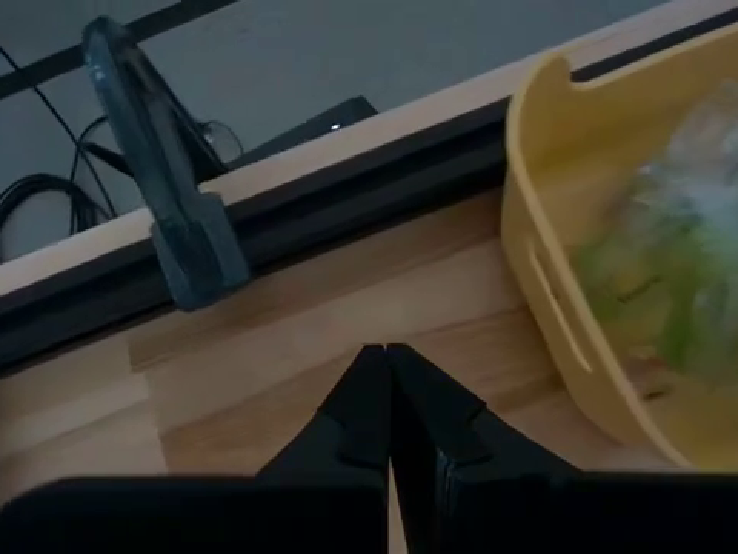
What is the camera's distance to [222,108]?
46.13 inches

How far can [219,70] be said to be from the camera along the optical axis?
3.928 ft

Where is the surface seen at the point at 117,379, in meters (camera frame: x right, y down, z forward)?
(-0.085, 0.034, 0.161)

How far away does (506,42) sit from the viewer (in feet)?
3.81

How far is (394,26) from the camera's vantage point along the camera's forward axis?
1193mm

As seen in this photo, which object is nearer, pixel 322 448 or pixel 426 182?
pixel 322 448

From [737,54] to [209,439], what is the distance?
18.9 centimetres

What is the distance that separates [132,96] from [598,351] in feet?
0.43

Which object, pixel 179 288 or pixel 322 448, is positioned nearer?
pixel 322 448

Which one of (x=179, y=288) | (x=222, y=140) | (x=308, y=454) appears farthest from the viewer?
(x=222, y=140)

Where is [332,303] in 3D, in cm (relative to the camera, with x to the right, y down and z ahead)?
(-1.2, 0.9, 16.3)

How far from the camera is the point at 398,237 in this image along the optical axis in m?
0.17

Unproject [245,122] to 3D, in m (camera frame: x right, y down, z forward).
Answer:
(-0.294, -0.365, 1.160)

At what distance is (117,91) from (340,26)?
1.21 m

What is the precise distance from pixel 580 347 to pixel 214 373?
109 millimetres

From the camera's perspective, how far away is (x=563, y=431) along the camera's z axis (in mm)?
148

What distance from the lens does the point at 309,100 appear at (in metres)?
1.16

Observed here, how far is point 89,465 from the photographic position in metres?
0.15

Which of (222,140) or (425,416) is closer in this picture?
(425,416)

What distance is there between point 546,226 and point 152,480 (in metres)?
0.09

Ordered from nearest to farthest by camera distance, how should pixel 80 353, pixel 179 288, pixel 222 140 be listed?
1. pixel 179 288
2. pixel 80 353
3. pixel 222 140

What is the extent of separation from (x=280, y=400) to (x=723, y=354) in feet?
0.39

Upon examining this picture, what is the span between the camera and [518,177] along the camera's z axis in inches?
4.22
